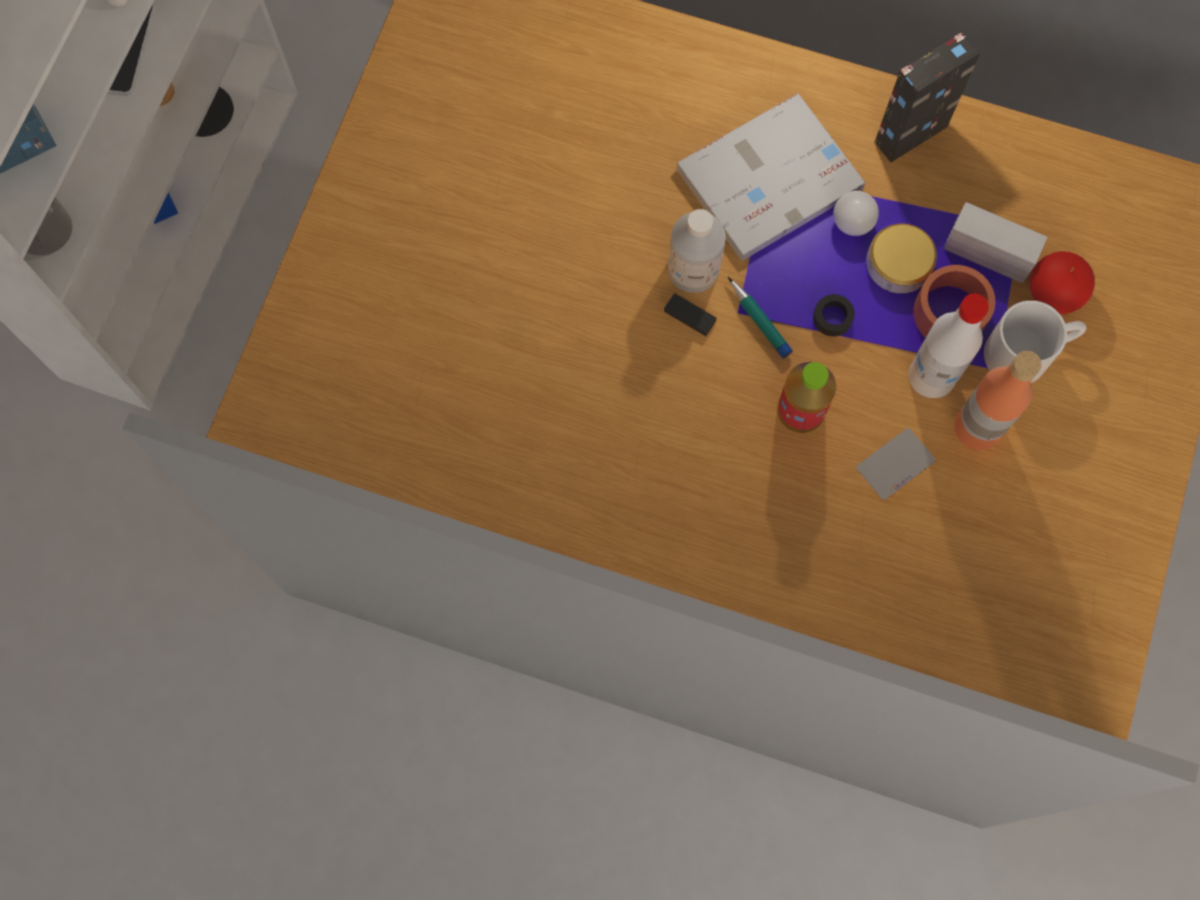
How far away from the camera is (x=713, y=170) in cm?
198.3

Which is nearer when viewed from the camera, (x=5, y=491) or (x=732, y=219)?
(x=732, y=219)

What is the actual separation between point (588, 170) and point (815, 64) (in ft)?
1.125

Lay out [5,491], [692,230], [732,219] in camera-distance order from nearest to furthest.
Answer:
[692,230]
[732,219]
[5,491]

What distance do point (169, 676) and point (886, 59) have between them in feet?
4.993

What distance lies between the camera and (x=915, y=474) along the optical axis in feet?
6.186

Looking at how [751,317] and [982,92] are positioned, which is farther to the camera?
[982,92]

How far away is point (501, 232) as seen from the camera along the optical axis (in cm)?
198.1

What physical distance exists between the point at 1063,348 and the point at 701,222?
499 mm

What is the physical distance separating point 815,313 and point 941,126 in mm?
319

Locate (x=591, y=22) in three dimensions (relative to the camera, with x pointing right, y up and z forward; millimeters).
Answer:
(-12, 580, 2070)

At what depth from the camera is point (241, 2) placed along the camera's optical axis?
8.223 feet

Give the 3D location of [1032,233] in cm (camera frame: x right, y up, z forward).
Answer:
(54.1, 27.1, 191.0)

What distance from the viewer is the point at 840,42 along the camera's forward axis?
2.388 meters

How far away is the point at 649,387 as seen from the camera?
191.9 centimetres

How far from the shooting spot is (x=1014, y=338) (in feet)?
6.334

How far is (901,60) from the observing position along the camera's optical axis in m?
2.379
